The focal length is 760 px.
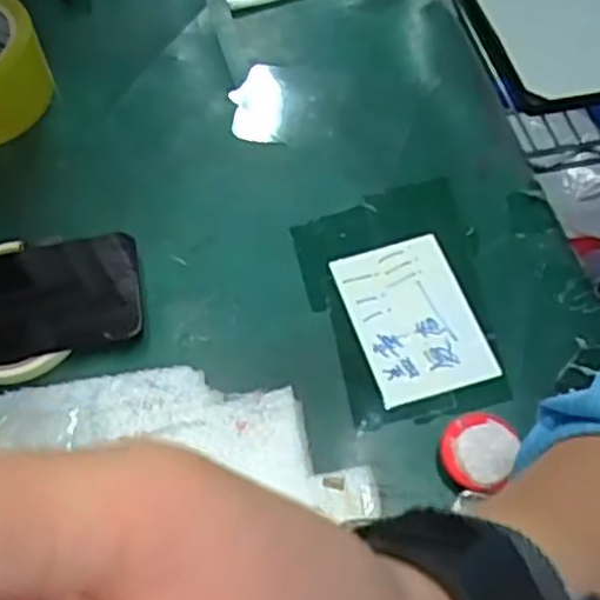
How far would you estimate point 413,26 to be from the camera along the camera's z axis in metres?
0.54

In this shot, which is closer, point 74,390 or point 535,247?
point 74,390

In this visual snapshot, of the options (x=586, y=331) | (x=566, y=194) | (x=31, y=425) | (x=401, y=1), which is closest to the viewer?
(x=31, y=425)

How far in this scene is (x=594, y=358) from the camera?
0.42 metres

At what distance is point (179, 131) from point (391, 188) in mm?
152

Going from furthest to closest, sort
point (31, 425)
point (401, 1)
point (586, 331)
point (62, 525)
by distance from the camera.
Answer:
point (401, 1) → point (586, 331) → point (31, 425) → point (62, 525)

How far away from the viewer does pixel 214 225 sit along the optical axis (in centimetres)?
47.3

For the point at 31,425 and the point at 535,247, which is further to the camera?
the point at 535,247

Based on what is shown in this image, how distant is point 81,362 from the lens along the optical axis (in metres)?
0.42

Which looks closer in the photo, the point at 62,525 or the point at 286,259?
the point at 62,525

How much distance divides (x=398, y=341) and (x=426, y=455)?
6.6 cm

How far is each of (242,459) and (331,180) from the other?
0.659ft

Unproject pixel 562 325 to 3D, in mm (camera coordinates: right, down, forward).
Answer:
(146, 14, 434)

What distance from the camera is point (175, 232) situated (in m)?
0.47

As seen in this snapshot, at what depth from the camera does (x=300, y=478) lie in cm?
37.3

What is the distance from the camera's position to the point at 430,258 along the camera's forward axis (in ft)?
1.50

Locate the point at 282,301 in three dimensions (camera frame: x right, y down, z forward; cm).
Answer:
(-1.0, 0.1, 44.6)

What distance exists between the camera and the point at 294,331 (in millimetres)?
436

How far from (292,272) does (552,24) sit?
0.52m

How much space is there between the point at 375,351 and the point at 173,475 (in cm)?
31.4

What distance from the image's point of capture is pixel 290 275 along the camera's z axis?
455mm

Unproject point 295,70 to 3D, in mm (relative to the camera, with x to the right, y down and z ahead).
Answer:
(-3, -162, 530)

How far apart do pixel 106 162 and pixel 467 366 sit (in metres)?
0.27
